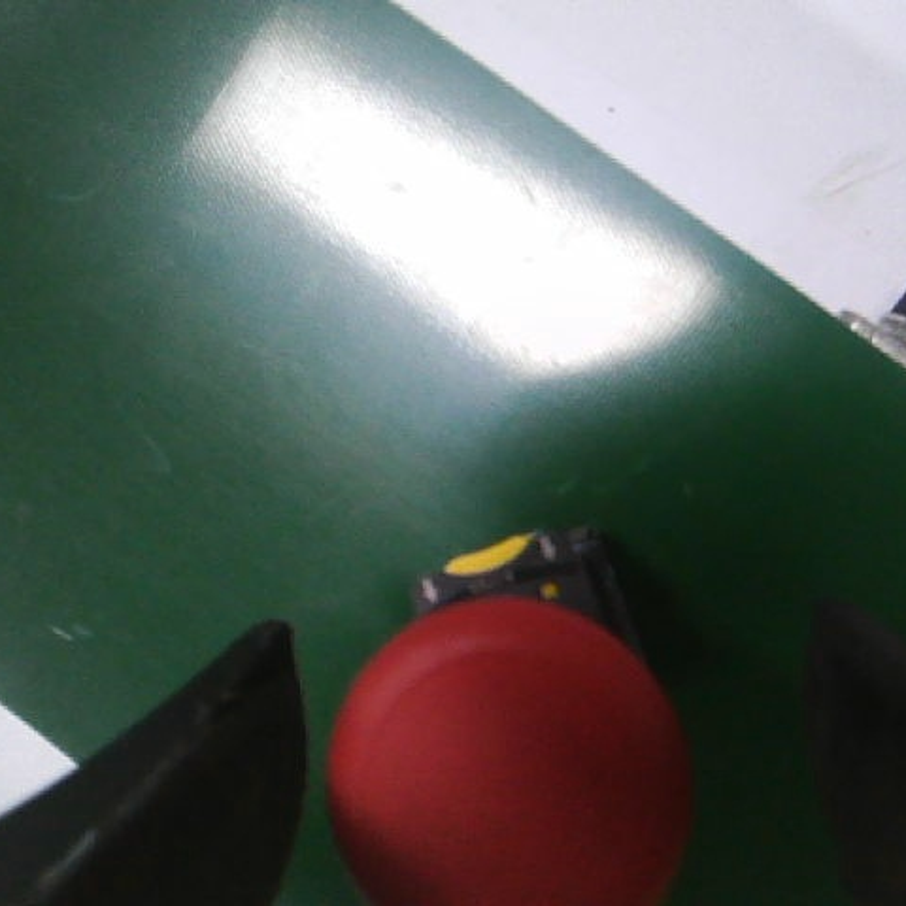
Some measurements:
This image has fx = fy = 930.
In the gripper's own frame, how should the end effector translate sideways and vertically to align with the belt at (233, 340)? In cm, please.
Left by 6.0 centimetres / up by 2.7 centimetres.
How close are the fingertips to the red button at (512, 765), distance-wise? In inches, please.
0.7 inches.
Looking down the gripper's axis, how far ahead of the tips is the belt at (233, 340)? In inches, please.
2.6 inches.
